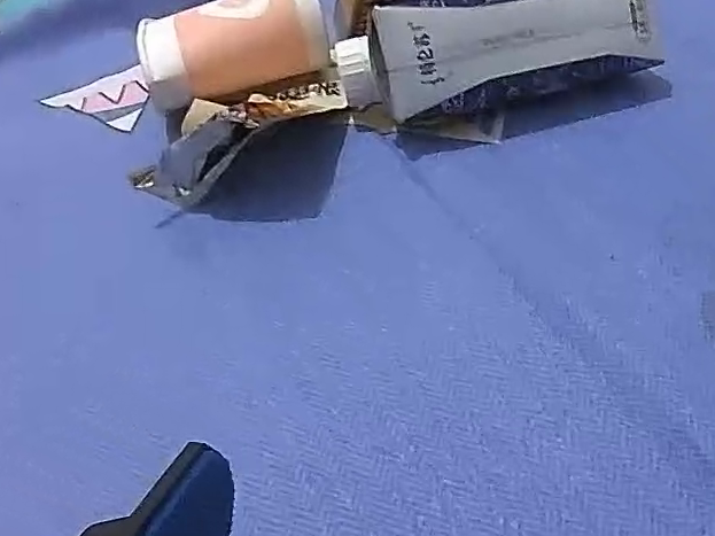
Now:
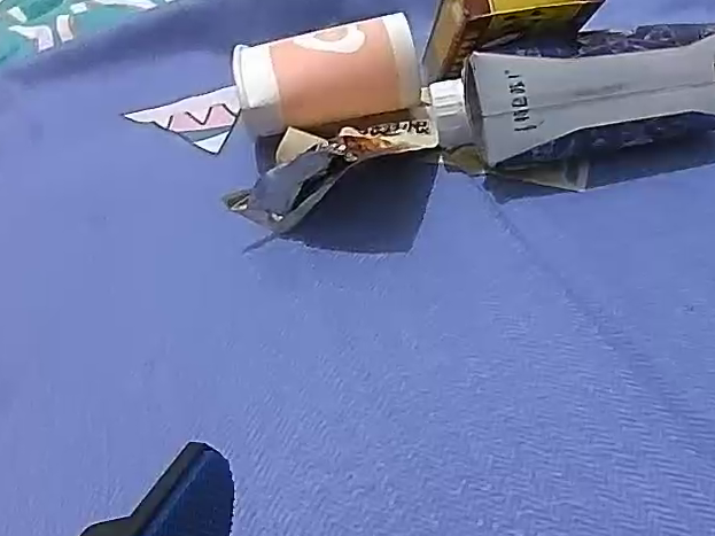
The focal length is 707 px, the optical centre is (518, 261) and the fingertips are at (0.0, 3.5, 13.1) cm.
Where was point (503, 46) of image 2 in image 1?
out of view
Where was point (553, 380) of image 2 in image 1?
[467, 343]
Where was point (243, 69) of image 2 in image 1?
[148, 43]
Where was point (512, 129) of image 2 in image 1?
[419, 82]
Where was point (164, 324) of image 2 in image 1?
[79, 310]
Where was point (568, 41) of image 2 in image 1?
out of view
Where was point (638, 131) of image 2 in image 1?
[552, 78]
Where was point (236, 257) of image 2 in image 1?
[148, 235]
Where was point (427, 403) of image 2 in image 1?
[339, 374]
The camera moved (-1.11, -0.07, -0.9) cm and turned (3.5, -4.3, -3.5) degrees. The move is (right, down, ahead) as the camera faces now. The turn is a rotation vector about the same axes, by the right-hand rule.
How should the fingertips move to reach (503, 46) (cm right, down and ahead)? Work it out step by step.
Same point in image 1: out of view, so can't triangulate
Depth by eye: about 26.3 cm
Right of the camera: about -0.6 cm
Down from the camera: about -8.3 cm
Offset = (right, down, depth) - fingertips = (-0.6, -8.3, 26.3) - (0.0, 3.5, 13.1) = (-0.6, -11.8, 13.2) cm
Between the fingers? no
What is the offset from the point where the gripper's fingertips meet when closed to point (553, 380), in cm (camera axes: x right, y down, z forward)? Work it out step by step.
Same point in image 1: (467, 343)
Lens distortion: small
Without the rotation = (467, 343) rotated by (-3.5, 4.3, 3.5) degrees = (514, 385)
Shift in x = 514 - 553 = -39 px
Pixels from centre = 514 - 518 = -4 px
Depth = (focal length * move right - pixels from centre * move ahead) / shift = (707 * (-1.11) - (-4) * (-0.9)) / (-39) = (-784.77 - 3.6) / (-39) = -788.37 / (-39) = 20.2 cm
Right of the camera = (x - centre x) * depth / focal length = (553 - 518) * 20.2 / 707 = 1.0 cm
Down from the camera = (y - centre y) * depth / focal length = (380 - 261) * 20.2 / 707 = 3.4 cm
Offset = (right, down, depth) - fingertips = (1.0, 3.4, 20.2) - (0.0, 3.5, 13.1) = (1.0, -0.1, 7.1) cm
Between the fingers? no
